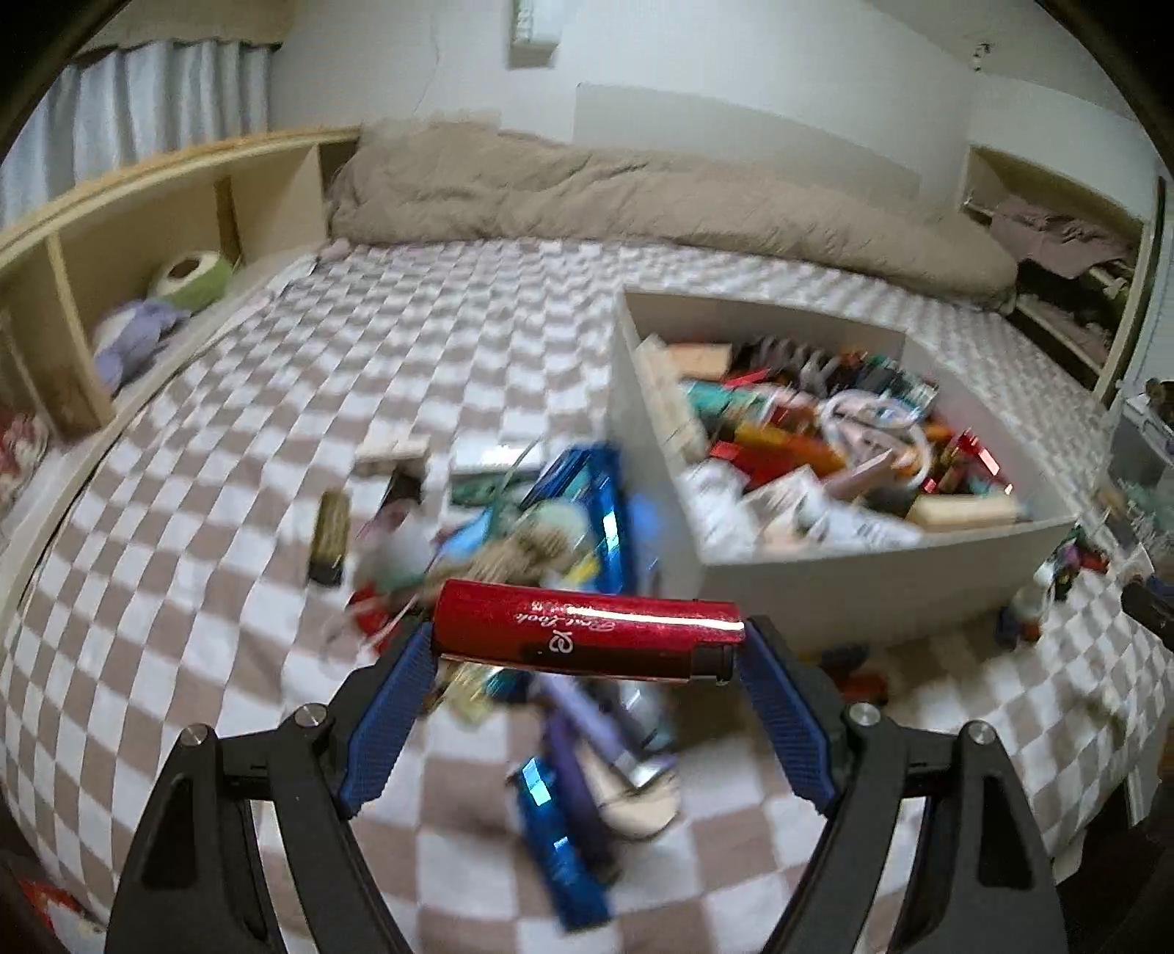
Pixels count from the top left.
Which half of the picture would contain the white box located at (825, 597), right or left, after a flip that keeps the left and right edges where they are? right
After the wrist spins the camera 360 degrees about its viewing axis, where does the white box located at (825, 597) appear, left or right? right
